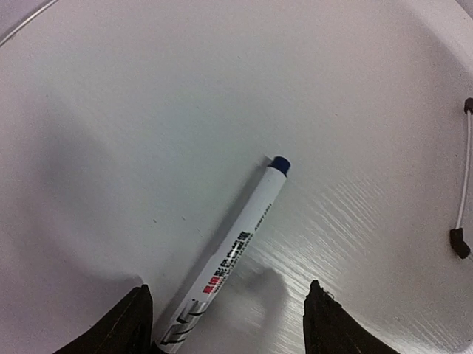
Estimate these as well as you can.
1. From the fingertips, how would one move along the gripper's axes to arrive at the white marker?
0.5 cm to the left, 0.8 cm up, 1.1 cm forward.
